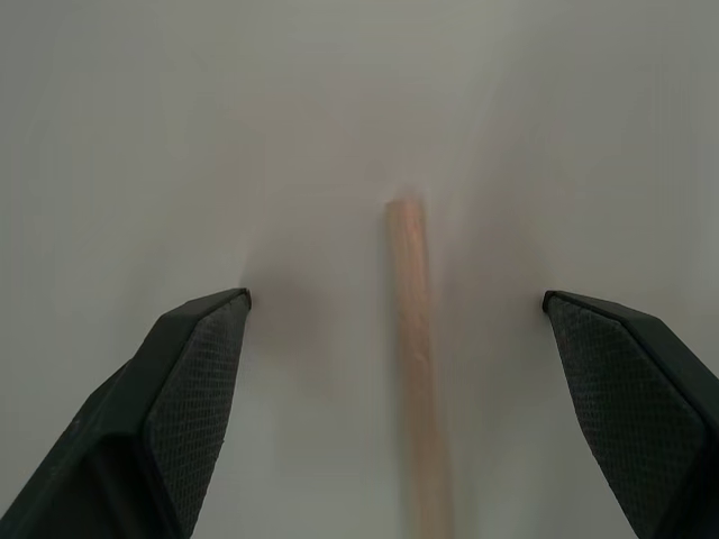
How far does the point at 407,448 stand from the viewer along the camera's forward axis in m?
0.119

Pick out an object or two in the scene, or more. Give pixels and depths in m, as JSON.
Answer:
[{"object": "loose chopstick", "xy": [415, 359], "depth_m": 0.116}]

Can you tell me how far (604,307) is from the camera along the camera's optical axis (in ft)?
0.274

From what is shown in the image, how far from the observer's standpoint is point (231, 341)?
91mm

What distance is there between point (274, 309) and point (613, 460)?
8.1 centimetres

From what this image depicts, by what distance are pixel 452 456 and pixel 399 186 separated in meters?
0.073

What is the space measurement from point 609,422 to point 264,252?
0.085 metres

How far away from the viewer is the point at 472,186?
0.115 m

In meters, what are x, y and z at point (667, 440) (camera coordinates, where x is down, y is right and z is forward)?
(0.024, 0.043, 0.062)

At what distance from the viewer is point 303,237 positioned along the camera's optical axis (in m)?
0.116

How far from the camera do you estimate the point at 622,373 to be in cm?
7.3

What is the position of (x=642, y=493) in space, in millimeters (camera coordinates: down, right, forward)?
(35, 43, 68)

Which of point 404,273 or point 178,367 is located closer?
point 178,367

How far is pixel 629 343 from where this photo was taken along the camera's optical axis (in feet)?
0.235

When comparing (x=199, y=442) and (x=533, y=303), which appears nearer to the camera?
(x=199, y=442)

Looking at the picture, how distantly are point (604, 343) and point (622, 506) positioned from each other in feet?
0.088

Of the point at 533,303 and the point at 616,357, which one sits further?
the point at 533,303

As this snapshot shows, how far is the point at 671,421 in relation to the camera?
62 millimetres
